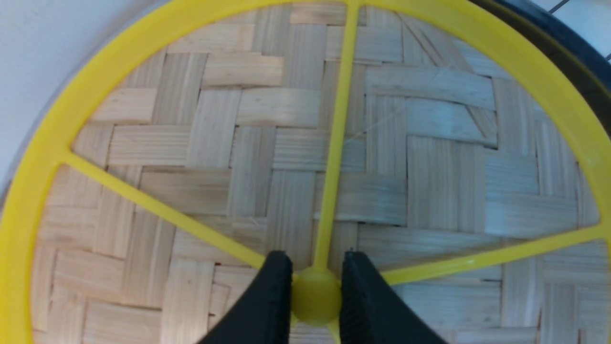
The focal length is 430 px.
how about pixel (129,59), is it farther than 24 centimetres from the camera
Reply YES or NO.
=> NO
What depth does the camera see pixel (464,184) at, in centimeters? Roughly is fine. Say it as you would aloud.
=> thirteen centimetres
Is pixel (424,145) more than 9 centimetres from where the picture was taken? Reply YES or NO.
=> YES
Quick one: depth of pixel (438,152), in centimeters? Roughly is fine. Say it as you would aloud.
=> thirteen centimetres
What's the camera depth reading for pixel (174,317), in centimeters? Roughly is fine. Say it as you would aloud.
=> twelve centimetres
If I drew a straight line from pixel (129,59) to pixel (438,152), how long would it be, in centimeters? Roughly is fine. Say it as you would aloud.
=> ten centimetres
